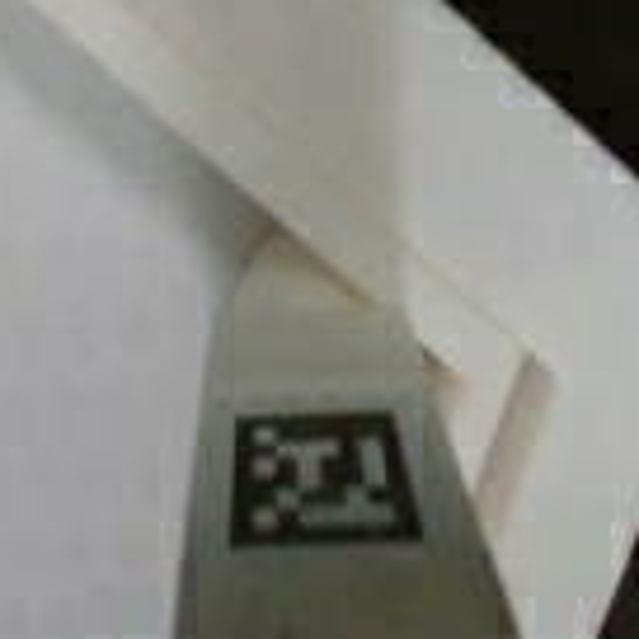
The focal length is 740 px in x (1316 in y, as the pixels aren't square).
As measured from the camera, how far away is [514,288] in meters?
0.12

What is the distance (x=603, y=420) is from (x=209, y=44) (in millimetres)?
70

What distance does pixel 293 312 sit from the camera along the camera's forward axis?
0.372ft

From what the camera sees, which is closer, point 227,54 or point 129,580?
point 227,54

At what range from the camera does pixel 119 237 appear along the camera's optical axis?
13.9 centimetres

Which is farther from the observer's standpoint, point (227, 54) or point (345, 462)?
point (227, 54)

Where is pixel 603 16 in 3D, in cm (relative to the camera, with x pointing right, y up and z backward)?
(5.1, 3.1, -13.6)

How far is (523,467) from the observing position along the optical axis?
12.1cm

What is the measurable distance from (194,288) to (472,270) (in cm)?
5.4

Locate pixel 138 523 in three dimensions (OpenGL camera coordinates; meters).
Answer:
(-0.037, -0.023, -0.149)

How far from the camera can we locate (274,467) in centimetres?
8.3

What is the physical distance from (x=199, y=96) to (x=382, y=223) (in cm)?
3.0

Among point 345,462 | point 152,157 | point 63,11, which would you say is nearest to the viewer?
point 345,462

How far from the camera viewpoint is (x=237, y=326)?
0.354 ft

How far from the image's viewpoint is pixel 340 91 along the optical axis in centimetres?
11.0

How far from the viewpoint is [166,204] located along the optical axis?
13.8 centimetres

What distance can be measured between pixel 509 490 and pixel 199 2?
0.07 metres

